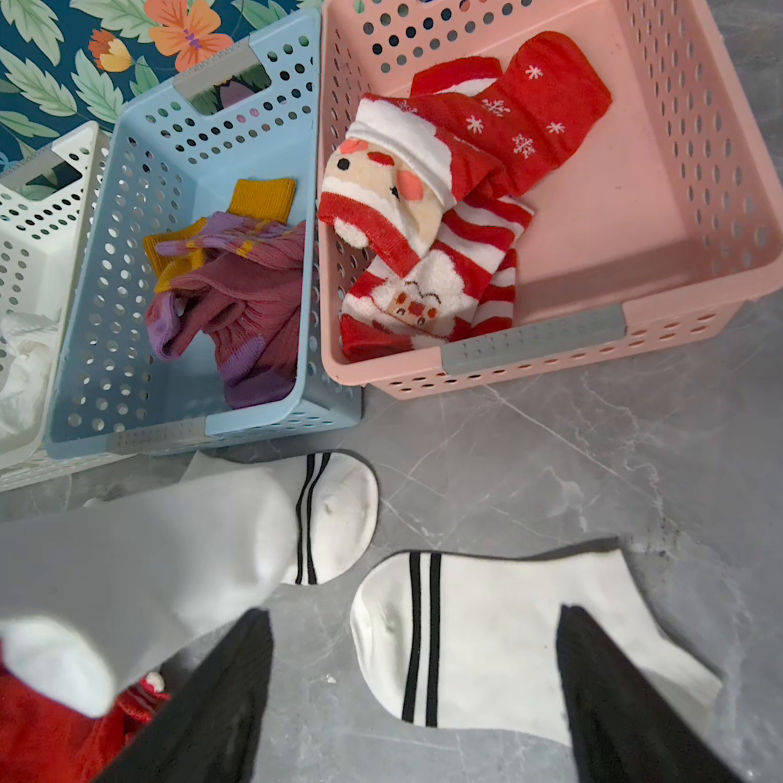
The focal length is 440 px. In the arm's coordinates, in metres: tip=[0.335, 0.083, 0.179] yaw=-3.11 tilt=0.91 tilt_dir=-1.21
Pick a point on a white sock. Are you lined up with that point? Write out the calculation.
White sock: at (457, 670)
Where the gripper would land if lowered vertically: (523, 594)
Gap right in the picture ≈ -0.038 m
Gap up in the picture ≈ -0.036 m
Picture right, in the arm's axes = (cos(yaw), sin(yaw)) = (cos(-3.11), sin(-3.11)) = (-1.000, -0.032)
Picture up, in the arm's axes = (-sin(yaw), cos(yaw)) = (0.032, -1.000)
Move = gap right × picture right + gap up × picture up = -0.038 × (-1.000, -0.032) + (-0.036) × (0.032, -1.000) = (0.037, 0.037) m
Goal = tip + move = (0.335, 0.083) + (0.037, 0.037) = (0.372, 0.120) m
Distance to move = √(0.037² + 0.037²) = 0.052 m
Lined up (within 0.02 m)? 0.052 ≥ 0.02, so no
